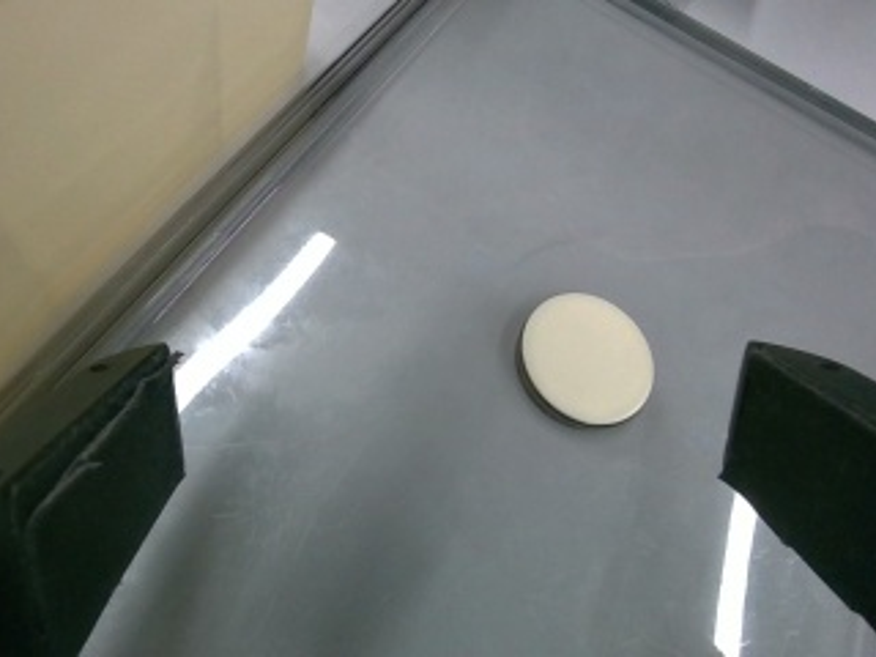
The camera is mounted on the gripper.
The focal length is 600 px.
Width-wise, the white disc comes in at 3.4cm.
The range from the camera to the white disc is 15.0cm.
